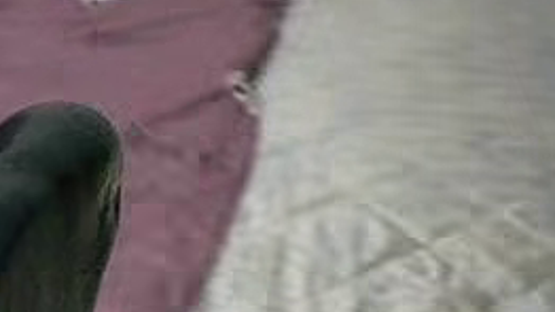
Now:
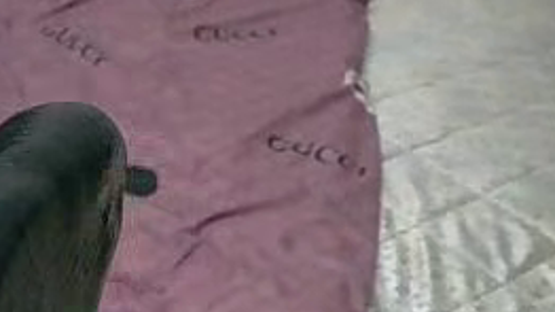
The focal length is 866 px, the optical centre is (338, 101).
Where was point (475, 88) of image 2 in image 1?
[374, 89]
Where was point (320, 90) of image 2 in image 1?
[197, 91]
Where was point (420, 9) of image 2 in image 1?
[339, 15]
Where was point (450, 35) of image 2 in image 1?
[364, 39]
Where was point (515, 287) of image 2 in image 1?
[358, 283]
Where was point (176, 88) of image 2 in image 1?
[53, 91]
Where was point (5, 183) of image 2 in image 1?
on the gripper
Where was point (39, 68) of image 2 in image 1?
out of view
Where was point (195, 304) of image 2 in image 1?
hidden
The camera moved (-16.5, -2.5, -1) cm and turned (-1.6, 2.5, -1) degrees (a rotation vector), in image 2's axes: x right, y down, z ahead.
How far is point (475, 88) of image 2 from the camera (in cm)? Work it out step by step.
Match in image 1: (374, 89)
Lens distortion: small
Corrected for the turn = (374, 89) rotated by (1.6, -2.5, 1) degrees = (337, 65)
Shift in x = 337 - 475 = -138 px
Pixels from centre = 337 - 338 = -1 px
Depth = (focal length * move right - pixels from centre * move ahead) / shift = (866 * (-16.5) - (-1) * (-1)) / (-138) = (-14289 - 1) / (-138) = -14290 / (-138) = 103.6 cm
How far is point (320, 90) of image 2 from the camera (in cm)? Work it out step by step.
Match in image 1: (197, 91)
Lens distortion: small
Corrected for the turn = (197, 91) rotated by (1.6, -2.5, 1) degrees = (158, 64)
Shift in x = 158 - 320 = -162 px
Pixels from centre = 158 - 338 = -180 px
Depth = (focal length * move right - pixels from centre * move ahead) / shift = (866 * (-16.5) - (-180) * (-1)) / (-162) = (-14289 - 180) / (-162) = -14469 / (-162) = 89.3 cm
